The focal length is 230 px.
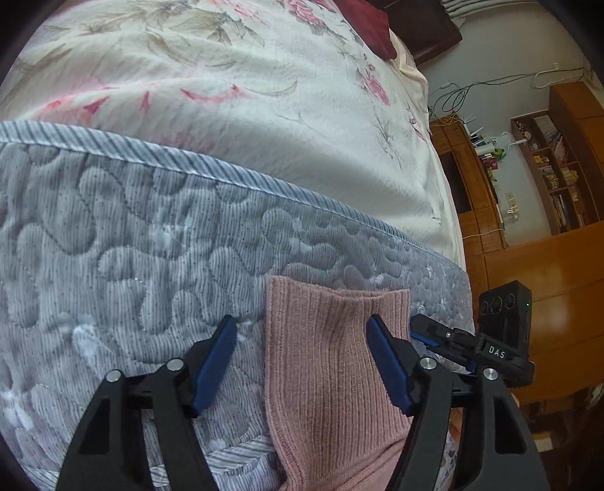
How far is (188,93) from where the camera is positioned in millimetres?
82

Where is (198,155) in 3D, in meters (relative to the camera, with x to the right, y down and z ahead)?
(-0.049, -0.048, 0.095)

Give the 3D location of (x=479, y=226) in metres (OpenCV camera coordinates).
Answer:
(1.261, -0.213, 1.280)

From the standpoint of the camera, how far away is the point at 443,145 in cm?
149.6

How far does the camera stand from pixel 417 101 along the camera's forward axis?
2.427 feet

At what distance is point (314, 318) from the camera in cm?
14.0

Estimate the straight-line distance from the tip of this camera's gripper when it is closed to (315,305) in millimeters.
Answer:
15

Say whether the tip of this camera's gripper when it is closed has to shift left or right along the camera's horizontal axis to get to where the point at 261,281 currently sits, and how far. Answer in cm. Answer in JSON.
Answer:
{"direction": "left", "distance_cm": 2.2}

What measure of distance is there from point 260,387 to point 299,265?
7.6cm

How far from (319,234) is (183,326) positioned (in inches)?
4.03

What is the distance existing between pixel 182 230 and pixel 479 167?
1960 mm

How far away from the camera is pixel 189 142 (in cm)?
9.1

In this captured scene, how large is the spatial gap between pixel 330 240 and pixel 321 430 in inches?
5.17

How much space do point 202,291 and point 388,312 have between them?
15.9cm

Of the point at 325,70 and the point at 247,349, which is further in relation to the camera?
the point at 325,70

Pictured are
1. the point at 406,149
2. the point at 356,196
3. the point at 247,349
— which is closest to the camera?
the point at 247,349

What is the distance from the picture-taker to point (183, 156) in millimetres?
90

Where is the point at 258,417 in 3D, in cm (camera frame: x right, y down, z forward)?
(-2.4, 9.0, 10.4)

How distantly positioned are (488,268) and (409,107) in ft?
4.227

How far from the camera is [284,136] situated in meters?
0.126

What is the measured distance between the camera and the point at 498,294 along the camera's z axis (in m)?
0.216

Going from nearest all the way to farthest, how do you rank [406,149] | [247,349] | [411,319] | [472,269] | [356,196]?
[247,349], [356,196], [411,319], [406,149], [472,269]

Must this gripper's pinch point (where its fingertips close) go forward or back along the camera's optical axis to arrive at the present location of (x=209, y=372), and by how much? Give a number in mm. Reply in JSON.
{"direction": "back", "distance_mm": 56}

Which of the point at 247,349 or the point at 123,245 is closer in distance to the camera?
the point at 123,245

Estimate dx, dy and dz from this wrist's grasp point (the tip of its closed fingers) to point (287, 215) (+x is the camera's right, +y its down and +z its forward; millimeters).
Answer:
(-8, -59, 6)

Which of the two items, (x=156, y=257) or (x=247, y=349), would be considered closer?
(x=156, y=257)

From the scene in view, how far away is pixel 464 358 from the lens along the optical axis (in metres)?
0.174
